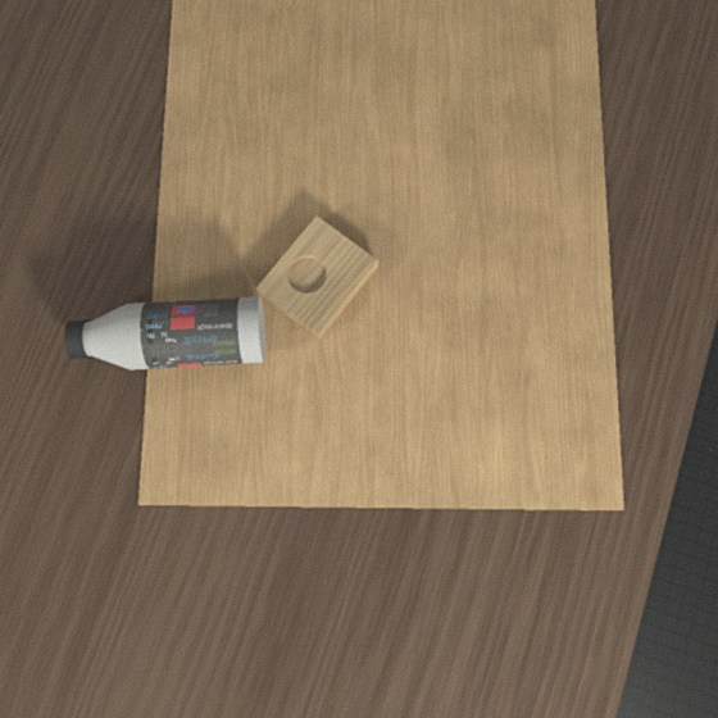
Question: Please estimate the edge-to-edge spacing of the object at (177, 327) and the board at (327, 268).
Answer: 0.7 cm

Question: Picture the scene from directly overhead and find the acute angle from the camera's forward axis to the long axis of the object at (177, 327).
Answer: 86°

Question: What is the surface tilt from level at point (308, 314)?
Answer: 1°

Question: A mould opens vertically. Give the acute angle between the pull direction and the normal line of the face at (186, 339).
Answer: 24°

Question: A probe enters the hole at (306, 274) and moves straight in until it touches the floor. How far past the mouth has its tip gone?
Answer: 0.5 cm

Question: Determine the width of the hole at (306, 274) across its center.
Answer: 3.1 cm

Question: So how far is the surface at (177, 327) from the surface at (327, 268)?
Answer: 12.8 cm

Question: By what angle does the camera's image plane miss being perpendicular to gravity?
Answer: 12°

